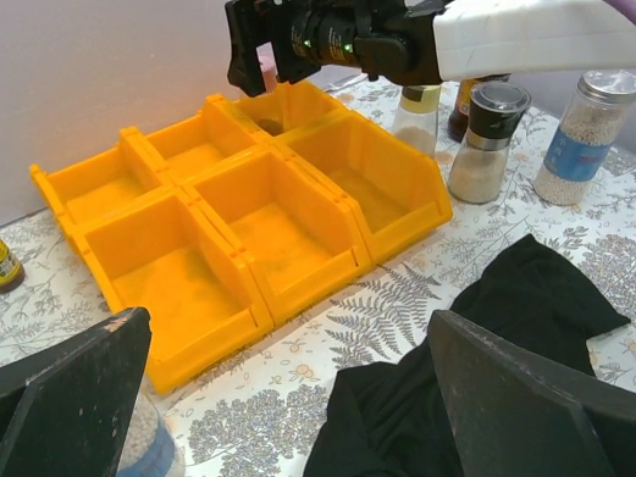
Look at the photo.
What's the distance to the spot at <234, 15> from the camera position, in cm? 49.2
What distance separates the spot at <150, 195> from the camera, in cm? 50.1
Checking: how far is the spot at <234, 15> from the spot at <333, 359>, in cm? 35.8
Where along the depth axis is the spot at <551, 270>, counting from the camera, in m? 0.501
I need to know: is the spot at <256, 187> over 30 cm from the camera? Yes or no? Yes
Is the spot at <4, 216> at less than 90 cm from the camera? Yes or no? Yes
